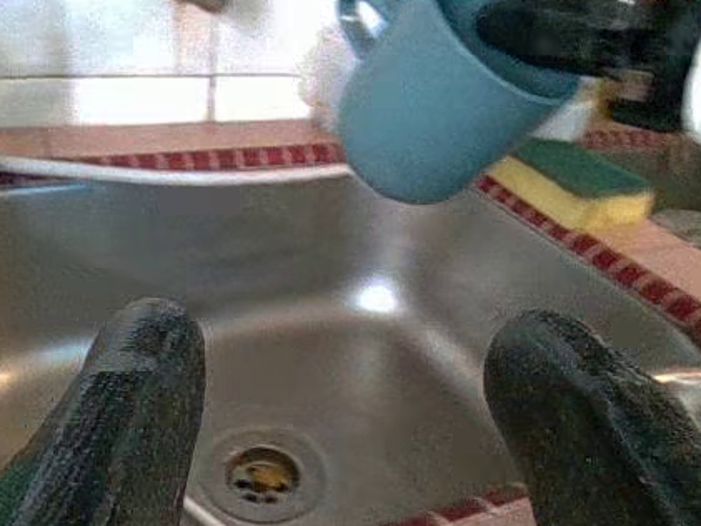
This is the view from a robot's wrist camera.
Distance from camera to the point at <37, 388>: does it exceed 80 centimetres?
[a] Yes
[b] No
[b] No
I want to know how far the point at <680, 441> is from the camera.
[a] 7.1 centimetres
[b] 23.6 centimetres
[c] 43.1 centimetres
[d] 13.0 centimetres
[a] 7.1 centimetres
Roughly how far is the point at <95, 358> from the point at <37, 388> in the actual scene?
[a] 41.8 centimetres
[b] 24.7 centimetres
[c] 14.6 centimetres
[a] 41.8 centimetres
